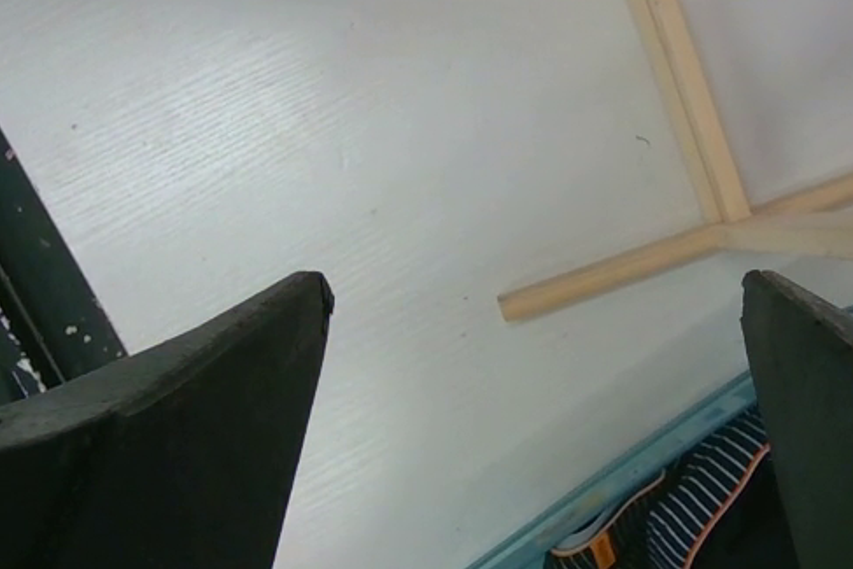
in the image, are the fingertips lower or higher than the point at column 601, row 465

higher

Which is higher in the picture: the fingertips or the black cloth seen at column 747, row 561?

the fingertips

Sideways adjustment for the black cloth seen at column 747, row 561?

right by 3.8 inches

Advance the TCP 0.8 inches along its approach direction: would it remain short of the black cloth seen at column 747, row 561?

nope

